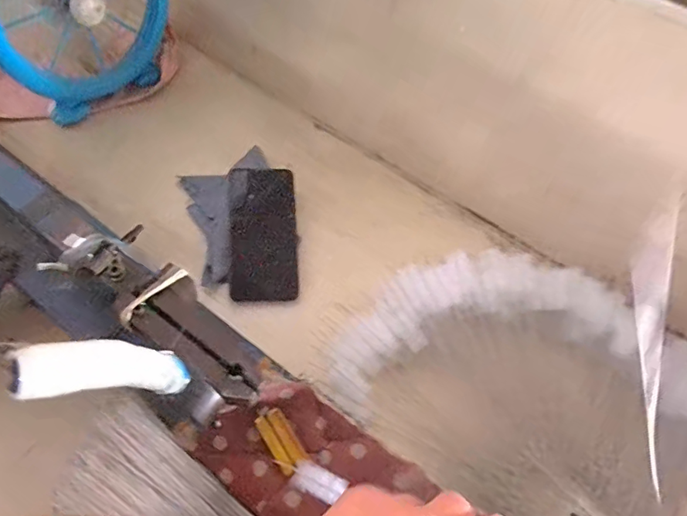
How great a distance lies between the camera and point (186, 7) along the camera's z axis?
0.615 metres

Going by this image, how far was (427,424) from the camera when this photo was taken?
46.1 cm

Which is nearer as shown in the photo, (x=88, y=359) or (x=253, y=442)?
(x=88, y=359)

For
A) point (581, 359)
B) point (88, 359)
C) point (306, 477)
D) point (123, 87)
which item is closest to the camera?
point (88, 359)

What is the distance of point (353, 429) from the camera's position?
0.390 metres

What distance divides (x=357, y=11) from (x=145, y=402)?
0.476m

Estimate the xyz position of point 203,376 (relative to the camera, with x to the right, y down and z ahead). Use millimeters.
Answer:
(-93, 78, 297)

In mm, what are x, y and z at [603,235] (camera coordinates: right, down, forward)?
(268, -23, 533)

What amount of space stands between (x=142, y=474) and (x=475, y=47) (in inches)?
19.57

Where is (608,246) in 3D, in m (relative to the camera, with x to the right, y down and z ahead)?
(0.274, -0.011, 0.533)

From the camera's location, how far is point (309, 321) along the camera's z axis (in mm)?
499

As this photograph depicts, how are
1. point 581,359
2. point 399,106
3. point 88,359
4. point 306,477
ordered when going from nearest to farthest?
point 88,359, point 306,477, point 581,359, point 399,106

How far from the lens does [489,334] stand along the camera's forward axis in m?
0.496

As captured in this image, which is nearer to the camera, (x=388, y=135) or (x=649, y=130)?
(x=649, y=130)

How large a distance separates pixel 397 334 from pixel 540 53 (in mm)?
288

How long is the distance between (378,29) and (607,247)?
13.33 inches

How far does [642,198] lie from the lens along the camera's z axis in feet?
1.624

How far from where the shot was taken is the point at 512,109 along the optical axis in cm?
50.1

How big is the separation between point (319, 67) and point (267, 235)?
256mm

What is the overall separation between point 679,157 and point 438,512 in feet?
1.232

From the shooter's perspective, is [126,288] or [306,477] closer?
[126,288]

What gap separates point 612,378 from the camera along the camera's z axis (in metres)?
0.494

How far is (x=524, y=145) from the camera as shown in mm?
519
